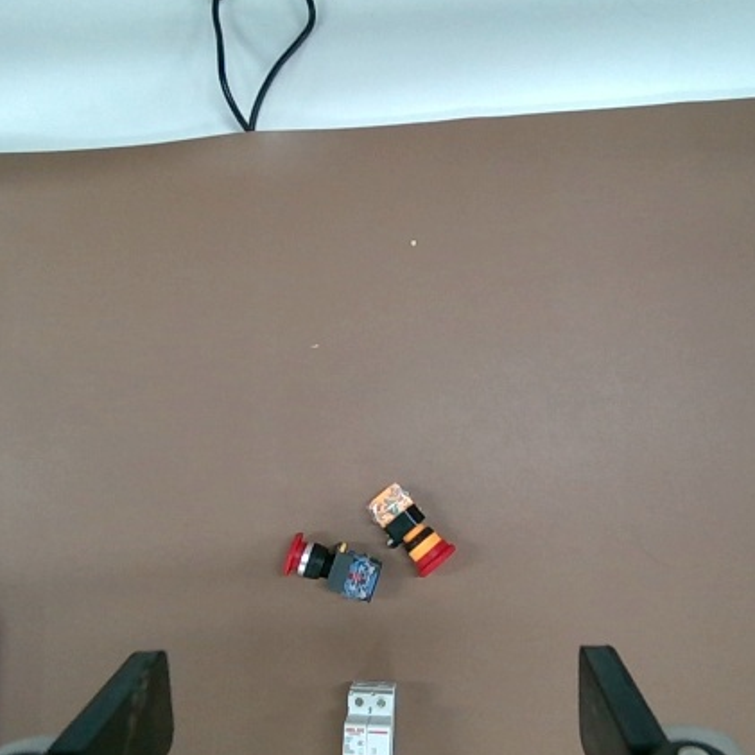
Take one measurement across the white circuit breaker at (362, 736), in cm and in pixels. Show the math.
Real size: about 3.5 cm
Endpoints: (345, 736), (392, 738)
Size in the image = sqrt((392 - 345)^2 + (738 - 736)^2) = 47 px
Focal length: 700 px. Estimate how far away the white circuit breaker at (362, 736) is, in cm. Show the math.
Depth = focal length * real size / size in the image = 700 * 3.5 / 47 = 52.1 cm
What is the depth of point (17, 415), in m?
0.62
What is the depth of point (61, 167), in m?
0.64
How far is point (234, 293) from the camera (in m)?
0.62
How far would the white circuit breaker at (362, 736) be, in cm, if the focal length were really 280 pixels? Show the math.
Depth = focal length * real size / size in the image = 280 * 3.5 / 47 = 20.9 cm
